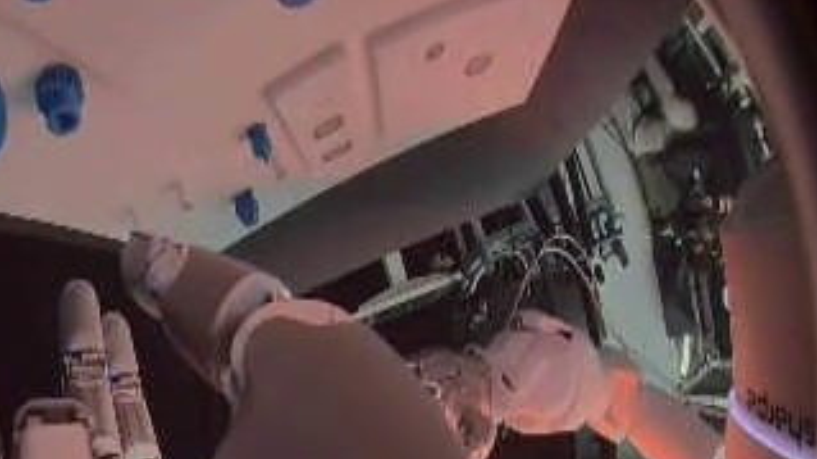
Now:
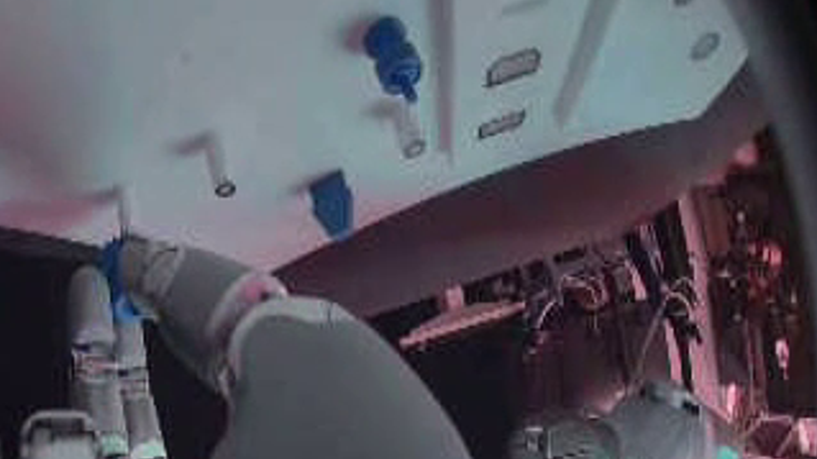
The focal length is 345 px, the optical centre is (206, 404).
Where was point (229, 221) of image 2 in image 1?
[189, 216]
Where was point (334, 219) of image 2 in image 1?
[249, 211]
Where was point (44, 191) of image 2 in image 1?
[95, 201]
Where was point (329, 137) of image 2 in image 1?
[241, 167]
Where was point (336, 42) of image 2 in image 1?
[237, 129]
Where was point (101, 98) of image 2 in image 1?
[131, 161]
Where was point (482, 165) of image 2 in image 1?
[347, 167]
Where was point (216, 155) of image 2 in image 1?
[182, 183]
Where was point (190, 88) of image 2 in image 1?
[170, 155]
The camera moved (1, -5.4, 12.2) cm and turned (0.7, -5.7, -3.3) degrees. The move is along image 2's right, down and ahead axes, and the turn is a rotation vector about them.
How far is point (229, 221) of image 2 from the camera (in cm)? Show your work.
Same point in image 1: (189, 216)
Lens distortion: too large to triangulate
Depth: about 17.6 cm
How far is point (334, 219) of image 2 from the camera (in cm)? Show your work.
Same point in image 1: (249, 211)
Lens distortion: too large to triangulate
Depth: about 15.4 cm
